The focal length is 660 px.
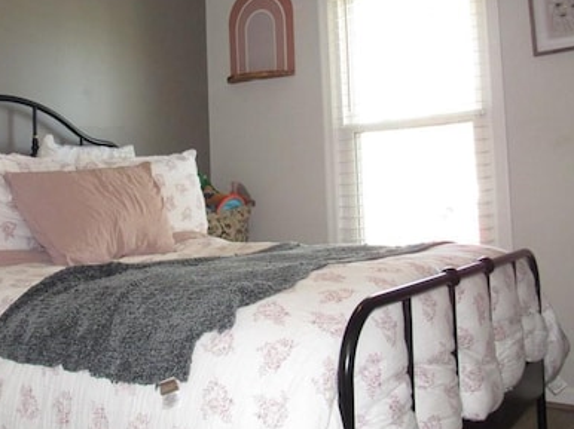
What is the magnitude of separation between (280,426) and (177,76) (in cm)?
301

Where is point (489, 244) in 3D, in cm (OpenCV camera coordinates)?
(93, 13, 319)

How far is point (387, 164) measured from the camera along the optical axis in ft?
11.4

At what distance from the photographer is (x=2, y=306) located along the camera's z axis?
1.66 metres

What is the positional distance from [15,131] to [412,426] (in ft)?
7.57

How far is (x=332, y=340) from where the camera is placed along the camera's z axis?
1250mm

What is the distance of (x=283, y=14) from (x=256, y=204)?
1.12 metres

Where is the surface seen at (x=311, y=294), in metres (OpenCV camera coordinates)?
(0.05, 0.17, 1.41)

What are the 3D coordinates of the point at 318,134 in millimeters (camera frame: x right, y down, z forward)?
(175, -450, 3689)

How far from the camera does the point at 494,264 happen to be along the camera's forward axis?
1851 mm

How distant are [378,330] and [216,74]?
3.00 meters

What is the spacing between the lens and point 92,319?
1.46m

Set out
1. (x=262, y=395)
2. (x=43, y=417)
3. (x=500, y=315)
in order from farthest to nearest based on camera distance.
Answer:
(x=500, y=315), (x=43, y=417), (x=262, y=395)

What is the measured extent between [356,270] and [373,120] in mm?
1982

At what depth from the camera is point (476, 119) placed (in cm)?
321

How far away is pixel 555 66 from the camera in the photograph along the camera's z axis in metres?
3.01

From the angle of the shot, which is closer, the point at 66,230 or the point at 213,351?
the point at 213,351

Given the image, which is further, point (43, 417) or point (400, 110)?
point (400, 110)

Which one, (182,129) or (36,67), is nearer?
(36,67)

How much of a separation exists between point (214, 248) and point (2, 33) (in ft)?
4.71

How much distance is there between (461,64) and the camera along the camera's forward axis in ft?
10.6

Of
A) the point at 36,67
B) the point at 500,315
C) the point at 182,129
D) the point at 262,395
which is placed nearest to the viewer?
the point at 262,395

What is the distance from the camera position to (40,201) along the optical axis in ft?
7.10
